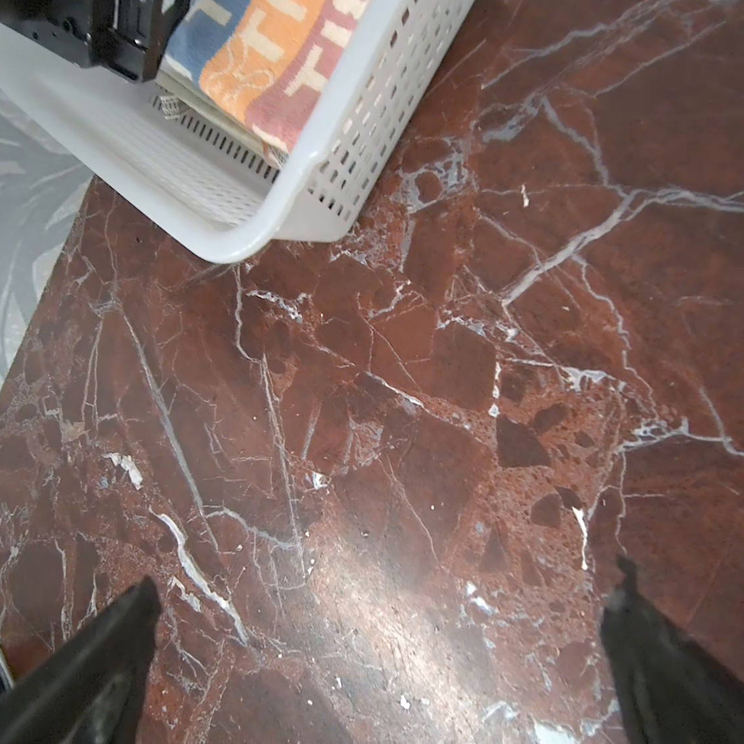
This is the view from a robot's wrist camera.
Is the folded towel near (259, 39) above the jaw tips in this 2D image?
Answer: yes
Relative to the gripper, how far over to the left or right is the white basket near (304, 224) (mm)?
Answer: 34 millimeters to the left
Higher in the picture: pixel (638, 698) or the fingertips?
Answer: the fingertips
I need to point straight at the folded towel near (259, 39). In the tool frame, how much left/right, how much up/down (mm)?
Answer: 72 millimeters to the left, 126 millimeters up
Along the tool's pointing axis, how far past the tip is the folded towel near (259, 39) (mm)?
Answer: ~293 millimeters
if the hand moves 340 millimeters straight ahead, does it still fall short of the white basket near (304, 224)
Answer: no
